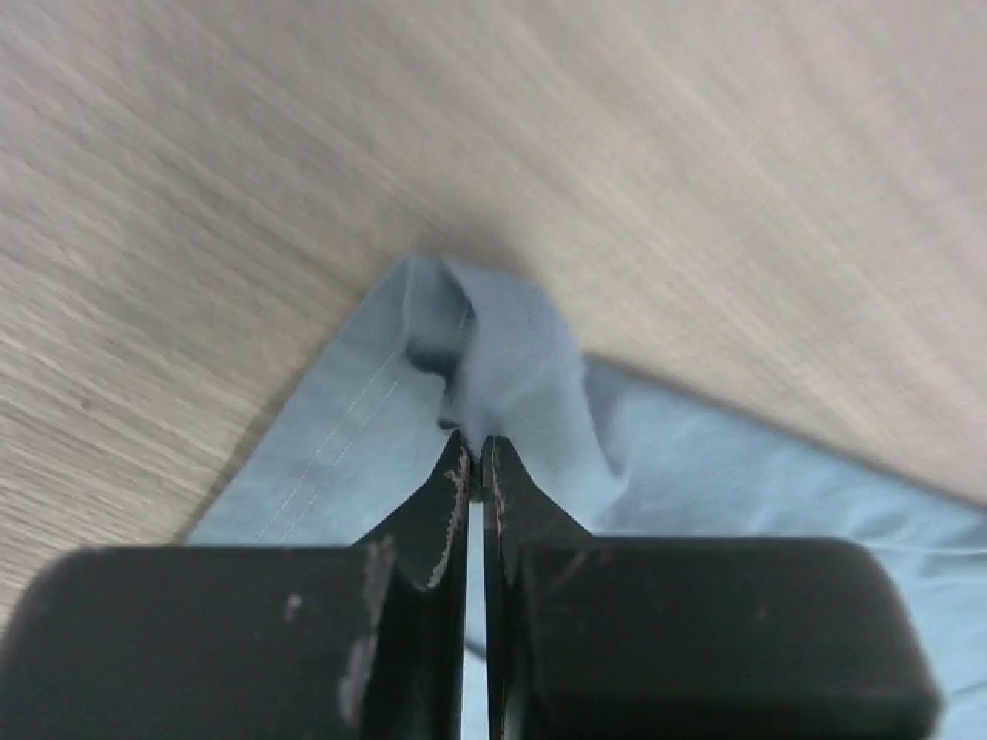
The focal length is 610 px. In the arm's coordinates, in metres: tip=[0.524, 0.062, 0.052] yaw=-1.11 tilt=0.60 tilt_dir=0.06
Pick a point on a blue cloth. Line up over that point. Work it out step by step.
Blue cloth: at (460, 346)
Where the gripper would land: (462, 416)
Offset right in the picture ≈ 0.002 m
Offset up in the picture ≈ 0.019 m
Picture right, in the arm's axes = (cos(yaw), sin(yaw)) = (cos(-1.11), sin(-1.11)) = (0.445, -0.896)
Picture up, in the arm's axes = (-sin(yaw), cos(yaw)) = (0.896, 0.445)
Move = offset right * picture right + offset up * picture up = 0.002 * (0.445, -0.896) + 0.019 * (0.896, 0.445) = (0.018, 0.007) m
Goal = tip + move = (0.524, 0.062) + (0.018, 0.007) = (0.542, 0.069) m
Distance to move = sqrt(0.018^2 + 0.007^2) = 0.019 m
Already lined up (within 0.02 m)? 0.019 < 0.02, so yes
